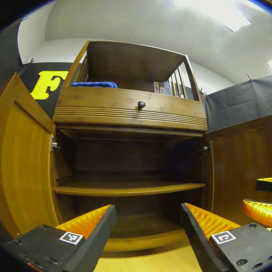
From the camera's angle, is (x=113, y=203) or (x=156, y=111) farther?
(x=113, y=203)

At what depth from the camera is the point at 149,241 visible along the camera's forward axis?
38.7 centimetres

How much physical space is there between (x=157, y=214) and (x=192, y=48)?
2.532 m

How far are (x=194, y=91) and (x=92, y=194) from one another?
2.107ft

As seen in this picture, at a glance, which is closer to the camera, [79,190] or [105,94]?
[79,190]

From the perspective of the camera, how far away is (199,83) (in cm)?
172.2

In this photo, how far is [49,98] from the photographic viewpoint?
75.8cm

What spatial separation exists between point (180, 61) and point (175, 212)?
1.051m

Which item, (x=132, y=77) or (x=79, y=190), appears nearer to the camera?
(x=79, y=190)

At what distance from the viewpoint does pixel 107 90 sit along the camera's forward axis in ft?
1.444

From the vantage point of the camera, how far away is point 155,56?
694 millimetres

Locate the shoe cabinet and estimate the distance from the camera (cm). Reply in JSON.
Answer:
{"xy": [131, 115], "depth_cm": 42.9}

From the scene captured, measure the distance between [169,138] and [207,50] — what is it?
86.30 inches

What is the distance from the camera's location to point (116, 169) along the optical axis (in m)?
0.708

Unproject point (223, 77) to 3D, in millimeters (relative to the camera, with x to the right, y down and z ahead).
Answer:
(1736, -1391, 2101)

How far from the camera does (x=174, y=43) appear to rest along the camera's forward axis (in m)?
1.605

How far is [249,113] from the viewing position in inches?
34.28

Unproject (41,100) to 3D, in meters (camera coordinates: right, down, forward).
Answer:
(-0.654, -0.285, 0.732)
